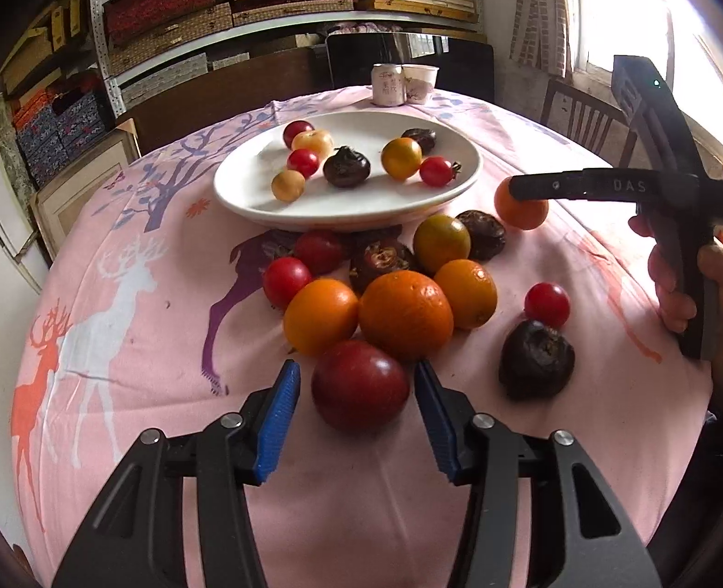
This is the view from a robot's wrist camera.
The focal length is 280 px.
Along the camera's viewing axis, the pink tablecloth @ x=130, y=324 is 16.5 centimetres out.
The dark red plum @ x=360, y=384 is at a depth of 10.2 centimetres.
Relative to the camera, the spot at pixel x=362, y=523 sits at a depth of 9.1 centimetres.
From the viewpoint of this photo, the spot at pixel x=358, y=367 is 10.5 centimetres away.
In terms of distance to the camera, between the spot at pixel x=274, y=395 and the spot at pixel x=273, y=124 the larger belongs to the spot at pixel x=273, y=124.
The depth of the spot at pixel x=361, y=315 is 13.0 centimetres.
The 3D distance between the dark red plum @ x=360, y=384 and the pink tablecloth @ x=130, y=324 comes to 18.9 centimetres.
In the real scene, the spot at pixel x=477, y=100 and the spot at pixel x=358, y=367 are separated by 64.3 centimetres, point to point.
